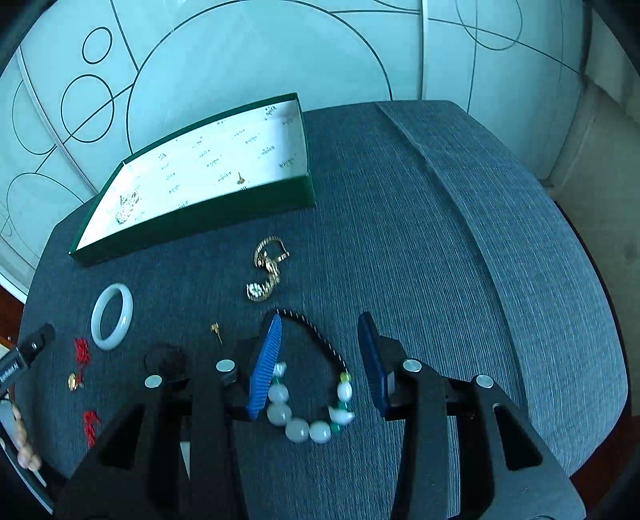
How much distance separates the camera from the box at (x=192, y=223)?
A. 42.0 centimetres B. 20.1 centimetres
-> B. 20.1 centimetres
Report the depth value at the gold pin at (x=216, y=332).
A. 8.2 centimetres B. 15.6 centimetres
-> B. 15.6 centimetres
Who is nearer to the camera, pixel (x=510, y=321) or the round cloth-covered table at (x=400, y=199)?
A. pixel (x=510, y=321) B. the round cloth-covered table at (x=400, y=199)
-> A. pixel (x=510, y=321)
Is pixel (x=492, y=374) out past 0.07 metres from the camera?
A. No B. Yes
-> B. Yes
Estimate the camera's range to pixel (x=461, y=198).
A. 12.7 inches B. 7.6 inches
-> B. 7.6 inches
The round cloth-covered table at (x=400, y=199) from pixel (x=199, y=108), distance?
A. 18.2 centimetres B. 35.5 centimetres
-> B. 35.5 centimetres
